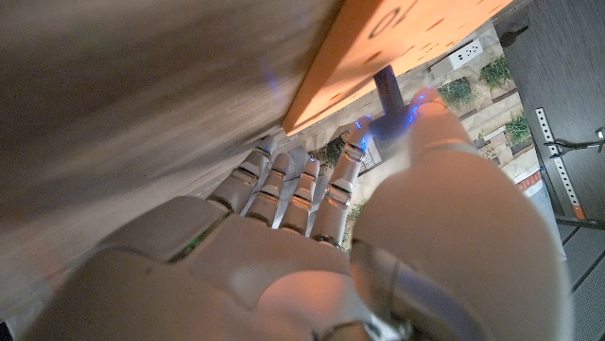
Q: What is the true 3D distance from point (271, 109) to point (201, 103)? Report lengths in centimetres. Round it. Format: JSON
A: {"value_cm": 6}
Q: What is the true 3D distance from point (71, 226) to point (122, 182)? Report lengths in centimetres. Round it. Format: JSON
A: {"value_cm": 5}
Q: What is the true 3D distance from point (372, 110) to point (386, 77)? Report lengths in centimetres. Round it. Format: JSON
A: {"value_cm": 58}
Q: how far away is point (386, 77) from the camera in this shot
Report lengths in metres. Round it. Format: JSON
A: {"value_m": 0.14}
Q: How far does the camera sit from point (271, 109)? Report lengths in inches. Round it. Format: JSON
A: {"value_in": 5}
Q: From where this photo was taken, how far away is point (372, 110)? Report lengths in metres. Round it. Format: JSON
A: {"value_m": 0.67}
